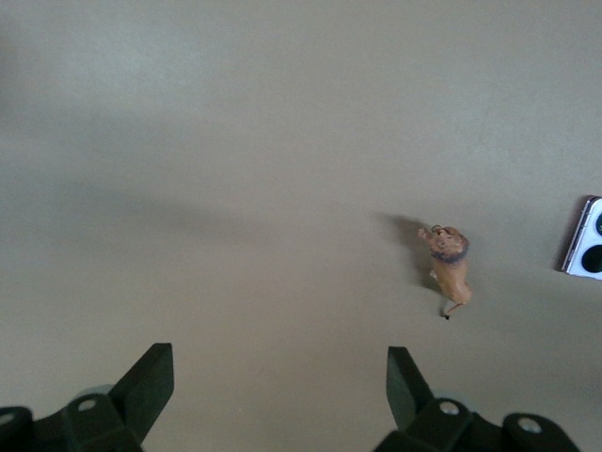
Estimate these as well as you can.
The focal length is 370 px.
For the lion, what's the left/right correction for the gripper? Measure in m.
right: 0.139 metres
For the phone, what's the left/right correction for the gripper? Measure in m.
right: 0.306 metres
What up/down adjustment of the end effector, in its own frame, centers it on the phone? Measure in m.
up: 0.015 metres
